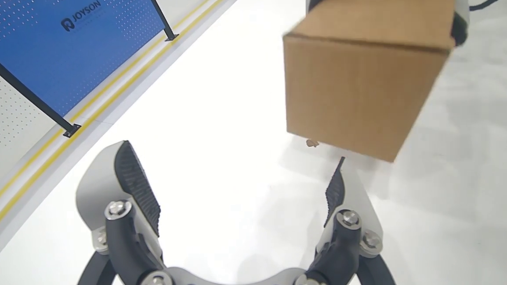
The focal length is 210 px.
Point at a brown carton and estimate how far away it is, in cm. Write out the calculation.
Location: (366, 58)
Opposite edges: (284, 67), (437, 75)
Size in the image = √((437 − 284)² + (75 − 67)²) = 153 px
Real size ≈ 7.7 cm
Depth = focal length × real size / size in the image = 210 × 7.7 / 153 = 10.6 cm
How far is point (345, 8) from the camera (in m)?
0.130
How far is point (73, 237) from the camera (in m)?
0.252
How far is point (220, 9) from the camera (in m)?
2.472
